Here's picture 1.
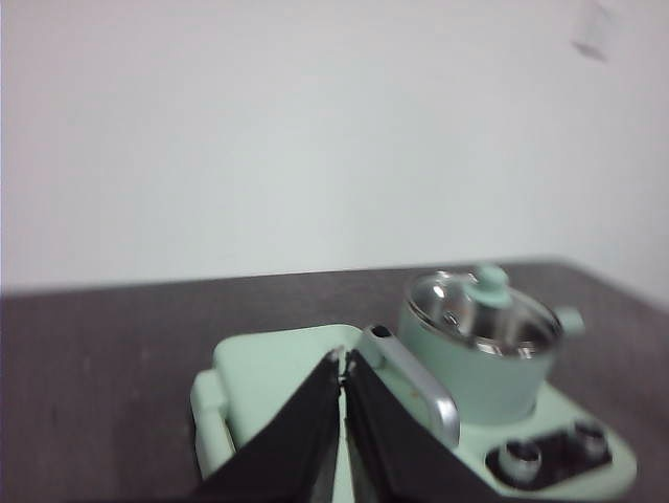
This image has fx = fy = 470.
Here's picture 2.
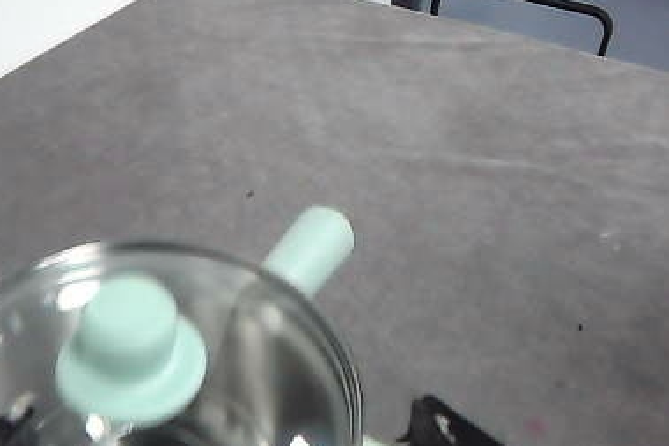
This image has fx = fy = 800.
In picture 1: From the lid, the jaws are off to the left as seen in the photo.
